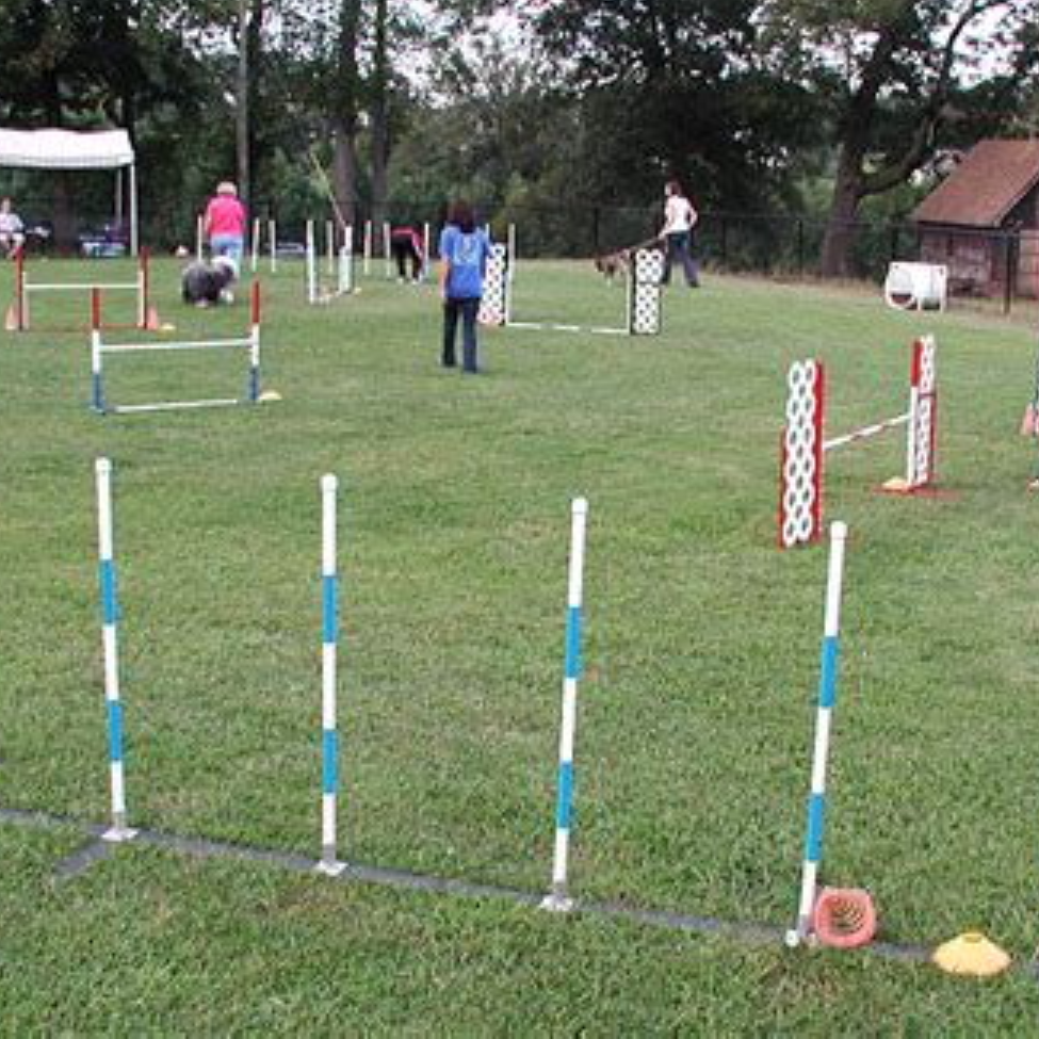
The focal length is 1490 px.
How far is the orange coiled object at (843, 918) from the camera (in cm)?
382.0
